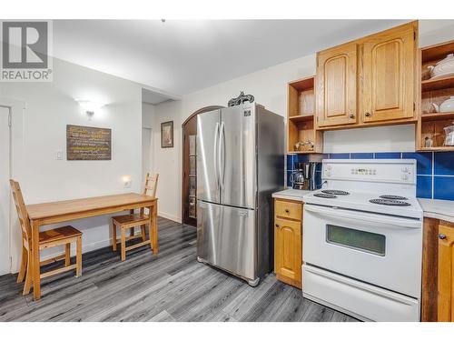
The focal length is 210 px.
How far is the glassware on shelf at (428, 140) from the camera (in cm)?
182.1
